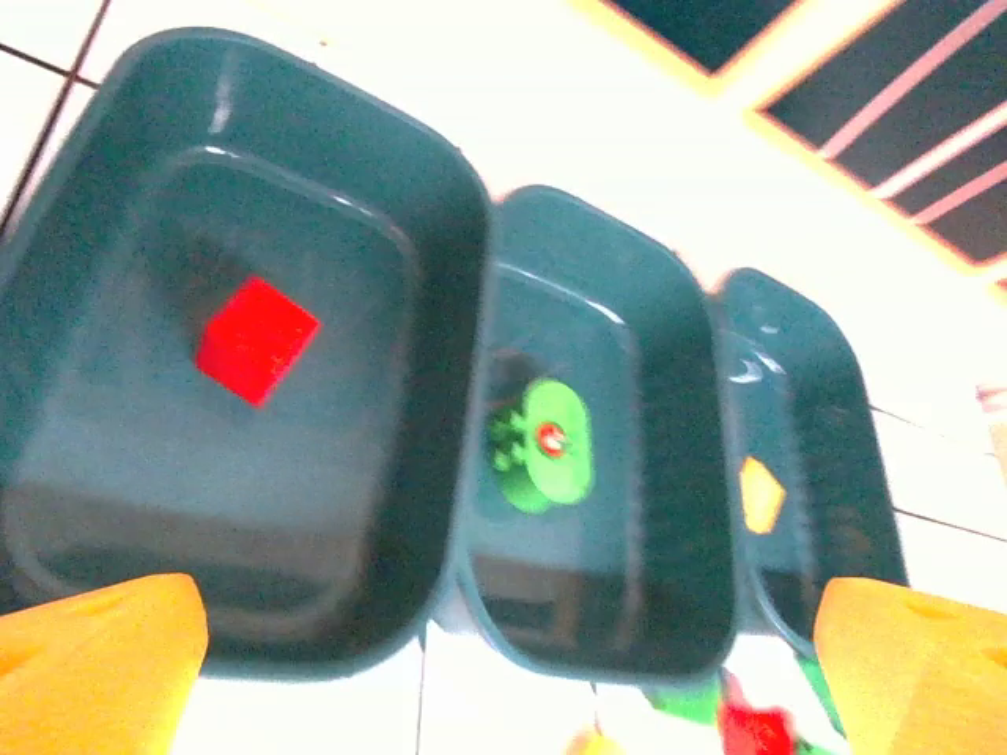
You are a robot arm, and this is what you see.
> If you removed whichever of the red lego at (255,338) or the yellow lego at (762,491) is further left in the image, which would remain?
the yellow lego
> If this photo were flipped left to right, would the yellow lego at (762,491) appear to the left or right of the red lego at (255,338)?
left
> Starting a slow downward pan at the top of the picture, which would a viewer see before the other: the yellow lego at (762,491) or the red lego at (255,338)?
the red lego
> If the red lego at (255,338) and the yellow lego at (762,491) were lined up directly in front of the lens without changing how far each is from it, which would stay fully visible, the red lego at (255,338) or the yellow lego at (762,491)?
the red lego
> If the gripper traveled in a straight line from the camera to each object, which trip would be longer, the yellow lego at (762,491) or the red lego at (255,338)?
the yellow lego
